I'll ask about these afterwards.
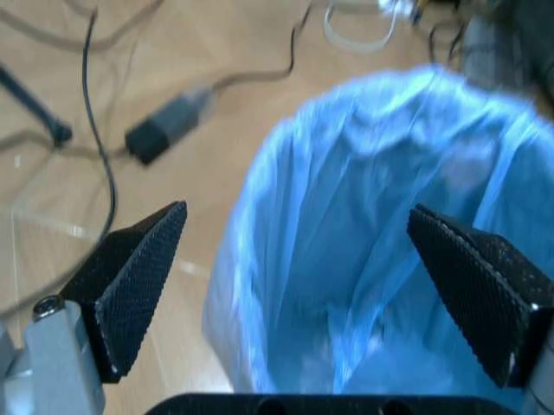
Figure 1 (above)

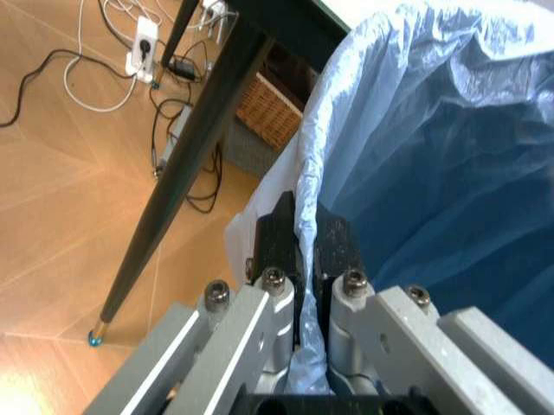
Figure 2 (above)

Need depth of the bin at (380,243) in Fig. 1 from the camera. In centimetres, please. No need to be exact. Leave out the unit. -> 28
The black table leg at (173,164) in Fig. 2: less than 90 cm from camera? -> Yep
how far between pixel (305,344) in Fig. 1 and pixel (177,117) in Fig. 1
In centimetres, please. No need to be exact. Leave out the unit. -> 38
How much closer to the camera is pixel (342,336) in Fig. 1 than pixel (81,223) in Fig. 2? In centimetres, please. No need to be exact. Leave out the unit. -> 42
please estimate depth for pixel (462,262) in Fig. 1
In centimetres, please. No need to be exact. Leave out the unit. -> 9
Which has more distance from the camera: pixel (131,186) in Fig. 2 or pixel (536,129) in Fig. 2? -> pixel (131,186) in Fig. 2
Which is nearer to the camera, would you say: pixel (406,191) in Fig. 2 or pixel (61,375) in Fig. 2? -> pixel (406,191) in Fig. 2
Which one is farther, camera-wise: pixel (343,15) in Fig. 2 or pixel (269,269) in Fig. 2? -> pixel (343,15) in Fig. 2
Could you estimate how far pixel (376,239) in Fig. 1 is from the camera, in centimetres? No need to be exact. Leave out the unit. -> 28
